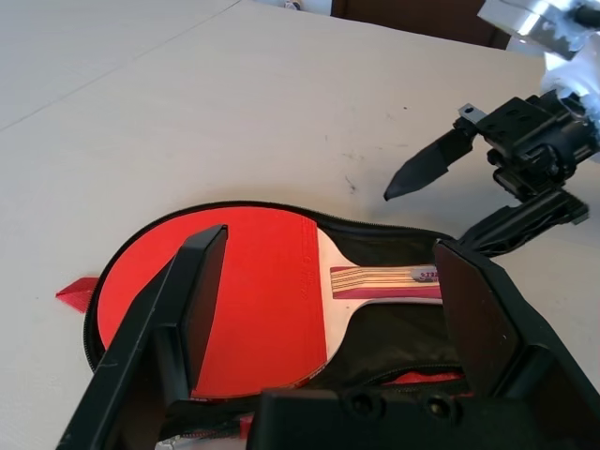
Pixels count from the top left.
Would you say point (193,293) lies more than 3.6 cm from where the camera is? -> Yes
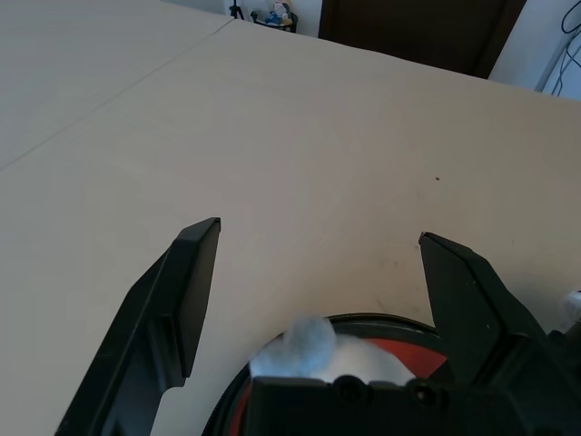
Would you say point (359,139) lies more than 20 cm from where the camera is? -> Yes
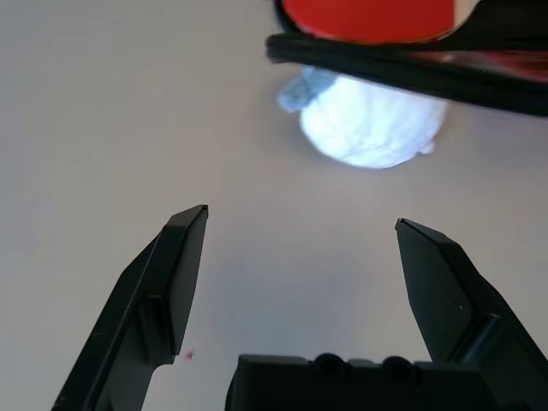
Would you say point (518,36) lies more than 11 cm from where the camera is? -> Yes
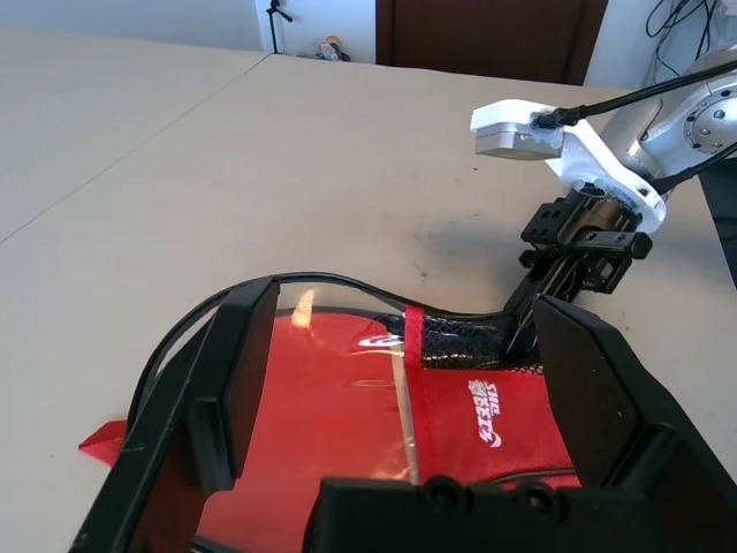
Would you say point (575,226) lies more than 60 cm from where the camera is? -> No
